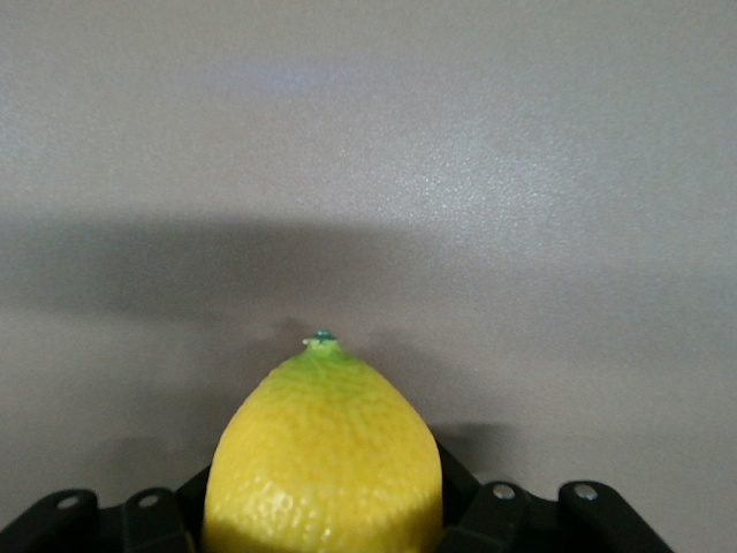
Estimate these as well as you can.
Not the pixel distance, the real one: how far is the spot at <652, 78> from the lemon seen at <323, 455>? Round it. Approximately 15 centimetres
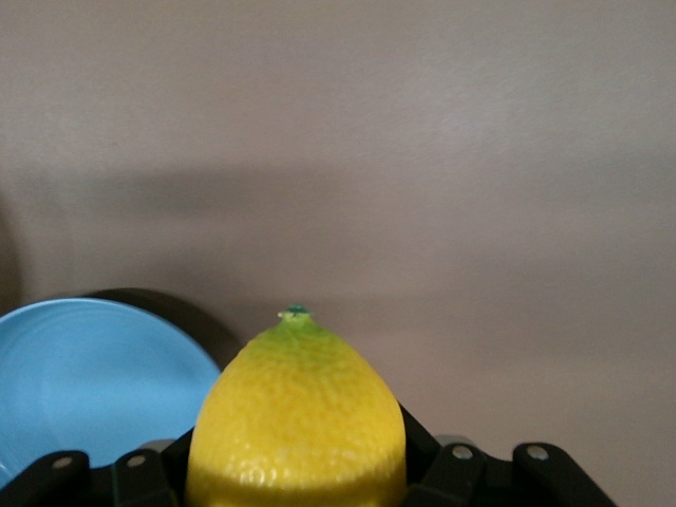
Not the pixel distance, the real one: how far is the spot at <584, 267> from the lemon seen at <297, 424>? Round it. Approximately 27 centimetres
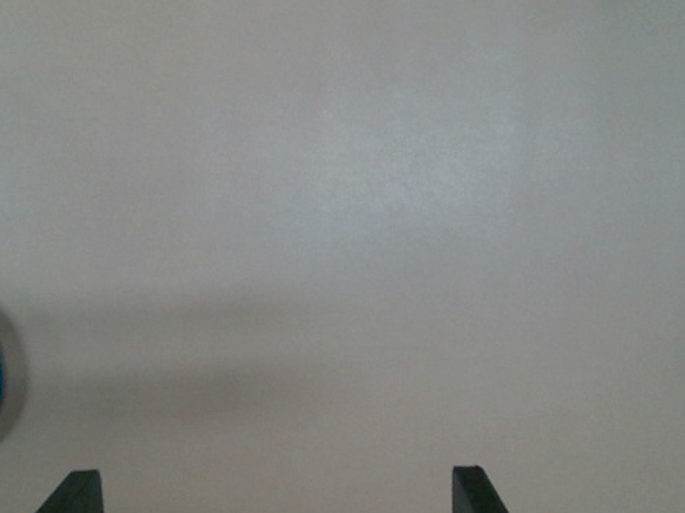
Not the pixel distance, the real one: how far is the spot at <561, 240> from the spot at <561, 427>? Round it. Approximately 20 centimetres
